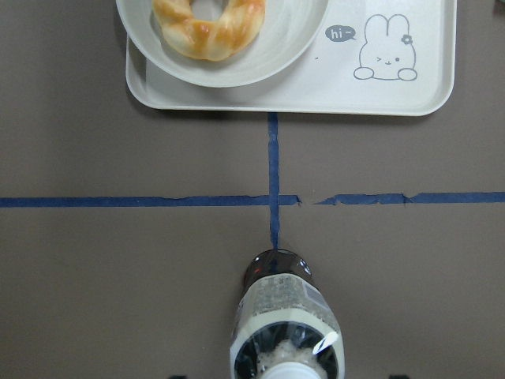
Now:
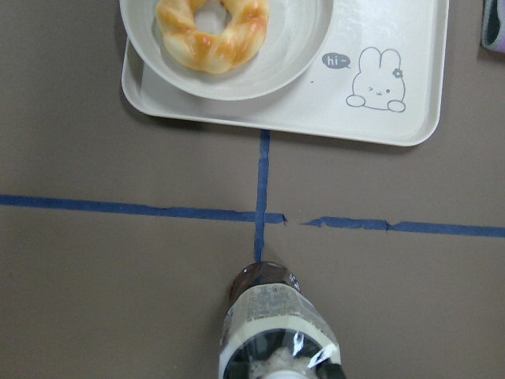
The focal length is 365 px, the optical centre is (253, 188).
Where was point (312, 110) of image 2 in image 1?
[319, 88]
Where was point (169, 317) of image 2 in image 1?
[194, 302]
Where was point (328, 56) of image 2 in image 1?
[332, 29]
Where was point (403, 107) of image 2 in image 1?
[415, 75]
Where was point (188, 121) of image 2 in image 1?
[194, 111]
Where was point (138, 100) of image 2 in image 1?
[144, 95]
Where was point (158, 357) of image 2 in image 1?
[187, 340]
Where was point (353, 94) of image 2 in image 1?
[361, 66]
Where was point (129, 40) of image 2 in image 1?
[128, 36]
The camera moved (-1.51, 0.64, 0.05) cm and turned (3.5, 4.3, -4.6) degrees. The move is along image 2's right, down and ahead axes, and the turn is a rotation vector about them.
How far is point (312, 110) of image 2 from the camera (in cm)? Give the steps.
Match in image 1: (319, 88)
Lens distortion: small
Corrected for the turn = (319, 88) rotated by (-3.5, -4.3, 4.6) degrees = (297, 117)
Shift in x = 297 - 312 = -15 px
Pixels from centre = 297 - 253 = 44 px
Depth = (focal length × move right - pixels from centre × move ahead) / shift = (365 × (-1.51) - 44 × 0.05) / (-15) = (-551.15 - 2.2) / (-15) = -553.35 / (-15) = 36.9 cm
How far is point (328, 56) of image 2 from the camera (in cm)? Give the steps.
Match in image 1: (332, 29)
Lens distortion: small
Corrected for the turn = (332, 29) rotated by (-3.5, -4.3, 4.6) degrees = (313, 62)
Shift in x = 313 - 328 = -15 px
Pixels from centre = 313 - 253 = 60 px
Depth = (focal length × move right - pixels from centre × move ahead) / shift = (365 × (-1.51) - 60 × 0.05) / (-15) = (-551.15 - 3) / (-15) = -554.15 / (-15) = 36.9 cm
